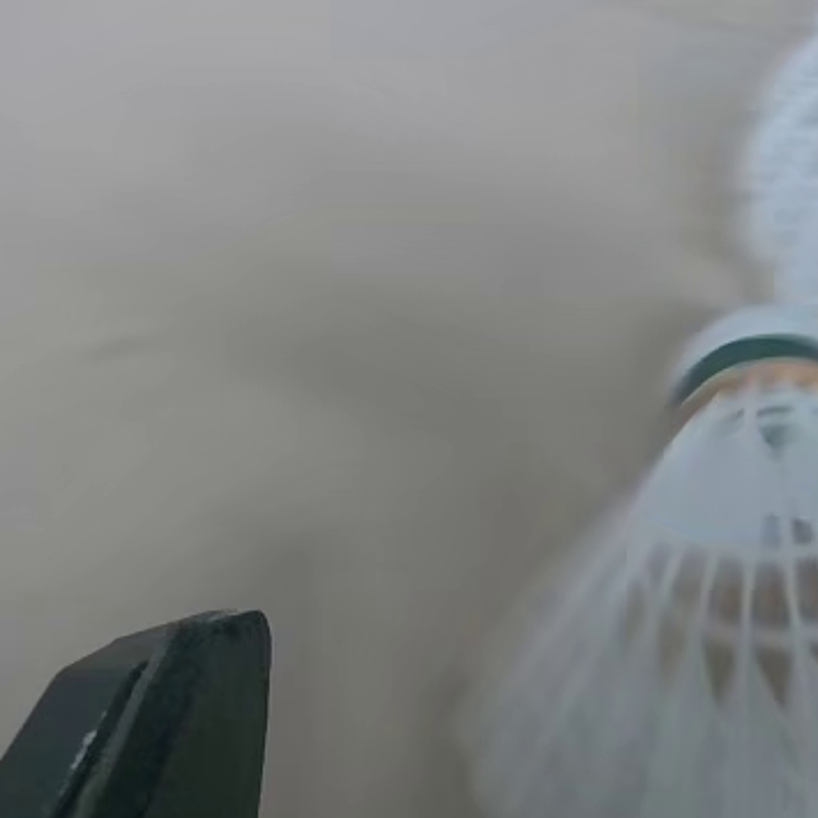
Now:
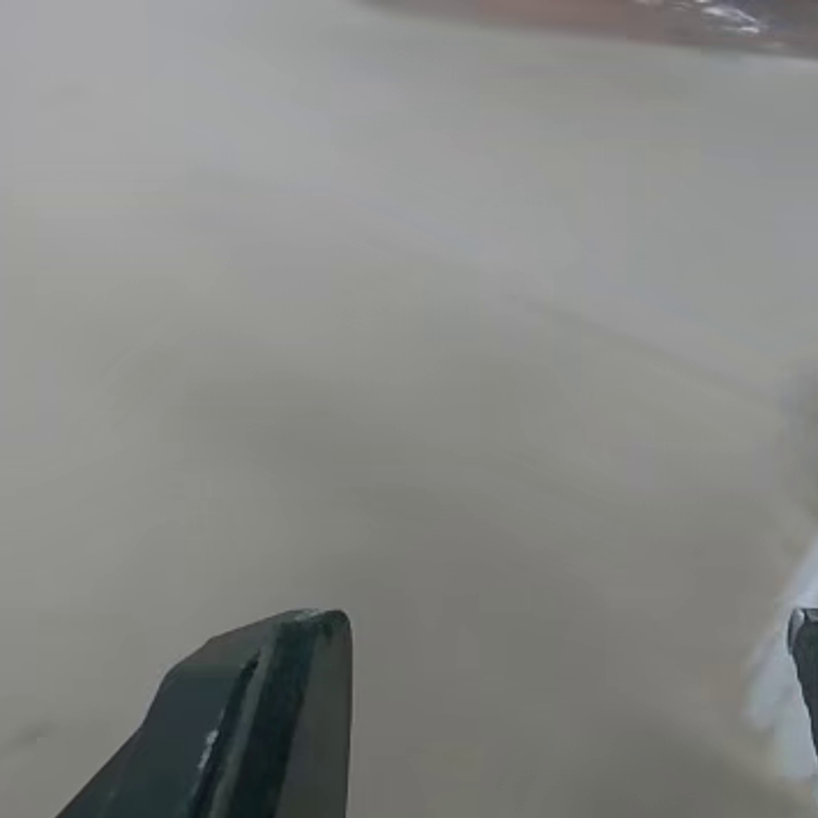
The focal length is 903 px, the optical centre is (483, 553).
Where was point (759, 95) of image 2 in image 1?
out of view
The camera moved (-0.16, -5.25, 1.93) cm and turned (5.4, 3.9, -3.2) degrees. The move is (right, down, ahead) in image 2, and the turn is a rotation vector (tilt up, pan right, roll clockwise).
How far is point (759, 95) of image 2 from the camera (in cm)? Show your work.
Same point in image 1: out of view, so can't triangulate
Depth ≈ 25.6 cm
